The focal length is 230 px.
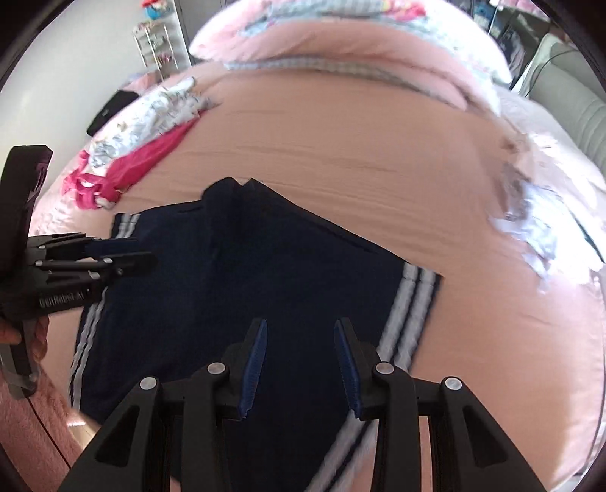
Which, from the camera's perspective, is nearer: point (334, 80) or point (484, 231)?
point (484, 231)

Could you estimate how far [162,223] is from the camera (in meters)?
0.257

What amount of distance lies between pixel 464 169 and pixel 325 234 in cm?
26.8

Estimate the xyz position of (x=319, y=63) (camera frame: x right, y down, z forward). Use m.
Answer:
(0.044, -0.532, 0.466)

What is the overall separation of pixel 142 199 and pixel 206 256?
18.7 cm

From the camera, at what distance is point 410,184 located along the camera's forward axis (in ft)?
0.880

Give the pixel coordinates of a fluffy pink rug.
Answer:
[30, 435]

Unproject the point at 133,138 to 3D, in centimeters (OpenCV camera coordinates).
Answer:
(-34.2, -24.5, 33.2)

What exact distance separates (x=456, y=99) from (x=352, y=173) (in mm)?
458

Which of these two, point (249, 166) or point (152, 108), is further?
point (152, 108)

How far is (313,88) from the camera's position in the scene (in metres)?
0.434

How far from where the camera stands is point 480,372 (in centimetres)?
15.7

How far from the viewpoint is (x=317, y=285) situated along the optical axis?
0.209 meters

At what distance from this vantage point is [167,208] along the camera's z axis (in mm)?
271

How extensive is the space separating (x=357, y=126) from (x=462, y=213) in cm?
22.1

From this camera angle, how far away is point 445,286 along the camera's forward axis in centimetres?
20.2

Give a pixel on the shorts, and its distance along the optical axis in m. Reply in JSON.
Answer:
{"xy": [235, 287], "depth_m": 0.210}

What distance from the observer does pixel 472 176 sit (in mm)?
277

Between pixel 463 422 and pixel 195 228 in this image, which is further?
pixel 195 228
